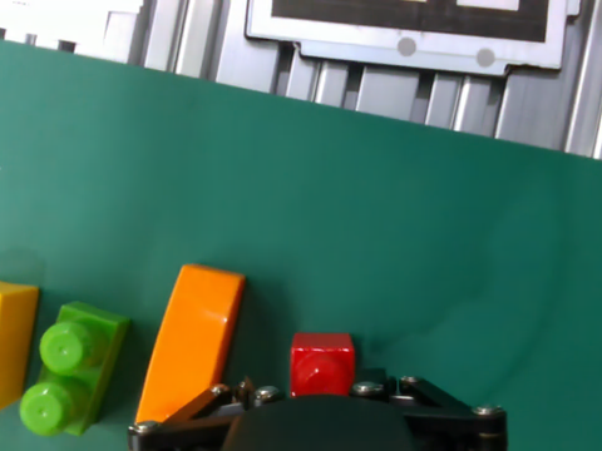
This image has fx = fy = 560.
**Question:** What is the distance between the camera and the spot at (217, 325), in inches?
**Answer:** 11.2 in

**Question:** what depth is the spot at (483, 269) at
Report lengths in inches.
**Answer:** 12.2 in

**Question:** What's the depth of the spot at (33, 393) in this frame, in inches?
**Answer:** 11.0 in

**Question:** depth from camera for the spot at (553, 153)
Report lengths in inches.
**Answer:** 12.2 in

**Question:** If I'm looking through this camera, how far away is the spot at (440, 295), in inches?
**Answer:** 12.3 in

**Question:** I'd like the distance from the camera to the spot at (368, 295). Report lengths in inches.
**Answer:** 12.3 in

